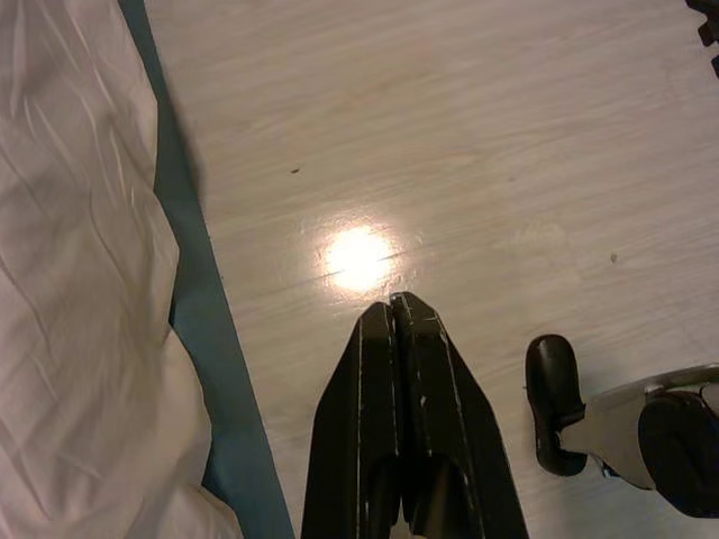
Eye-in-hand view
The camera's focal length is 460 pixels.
Weighing point (224, 276) against point (636, 478) for camera distance, the nearer is point (636, 478).
The vector from point (529, 459) to point (224, 276) has a length of 514 mm.
The picture puts point (529, 459) at a depth of 642 mm.
